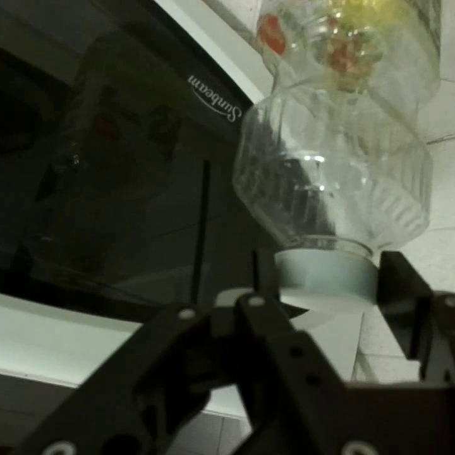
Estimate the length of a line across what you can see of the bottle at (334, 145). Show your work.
Real span ≈ 6.9 cm
Opposite edges: (241, 138), (426, 152)
Apparent span = √((426 - 241)² + (152 - 138)²) = 186 px
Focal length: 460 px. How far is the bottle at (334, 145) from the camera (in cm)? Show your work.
Depth = focal length · real span / apparent span = 460 · 6.9 / 186 = 17.1 cm
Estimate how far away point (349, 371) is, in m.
0.36
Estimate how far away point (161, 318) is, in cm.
11.6
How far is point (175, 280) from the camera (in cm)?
25.6
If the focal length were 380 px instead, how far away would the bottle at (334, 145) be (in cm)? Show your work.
Depth = focal length · real span / apparent span = 380 · 6.9 / 186 = 14.1 cm
